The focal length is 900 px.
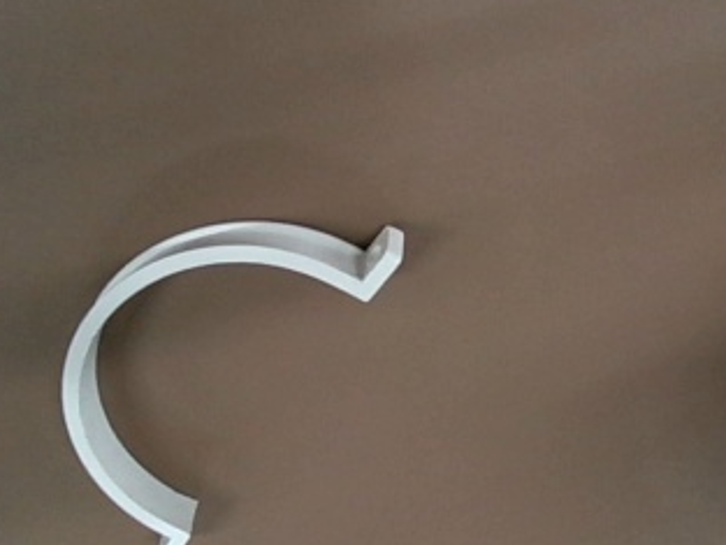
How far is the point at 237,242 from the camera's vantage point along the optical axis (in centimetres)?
36.8

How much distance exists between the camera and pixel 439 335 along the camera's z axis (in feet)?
1.309

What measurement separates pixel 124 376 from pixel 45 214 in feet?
0.263

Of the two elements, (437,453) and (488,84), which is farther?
(437,453)

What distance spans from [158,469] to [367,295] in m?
0.145

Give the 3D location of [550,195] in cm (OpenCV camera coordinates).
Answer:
(7.8, -3.2, 37.0)

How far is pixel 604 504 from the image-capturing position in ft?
1.450

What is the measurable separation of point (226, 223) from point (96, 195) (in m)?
0.052

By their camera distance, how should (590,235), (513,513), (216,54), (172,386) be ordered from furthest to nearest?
1. (513,513)
2. (172,386)
3. (590,235)
4. (216,54)

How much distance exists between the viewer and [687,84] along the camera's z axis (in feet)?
1.142

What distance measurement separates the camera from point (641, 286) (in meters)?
0.388

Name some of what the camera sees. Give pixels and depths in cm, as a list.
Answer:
- white C-shaped clip (82, 397): 39.7 cm

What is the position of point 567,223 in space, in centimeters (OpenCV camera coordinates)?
(8.7, -2.1, 37.5)

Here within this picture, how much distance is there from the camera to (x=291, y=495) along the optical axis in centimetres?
43.9

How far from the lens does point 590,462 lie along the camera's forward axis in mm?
431

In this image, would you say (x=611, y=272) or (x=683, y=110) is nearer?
(x=683, y=110)

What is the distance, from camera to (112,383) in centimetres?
41.1

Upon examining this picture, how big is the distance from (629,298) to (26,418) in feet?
0.906
